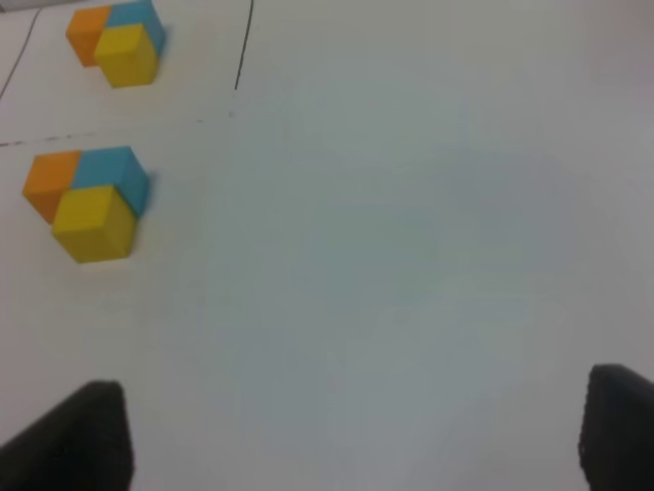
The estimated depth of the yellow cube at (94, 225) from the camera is 42.2 cm.
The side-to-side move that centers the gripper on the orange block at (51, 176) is 20.7 cm left.
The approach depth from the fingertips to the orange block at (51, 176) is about 35.2 cm.
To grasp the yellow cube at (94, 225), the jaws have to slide left.
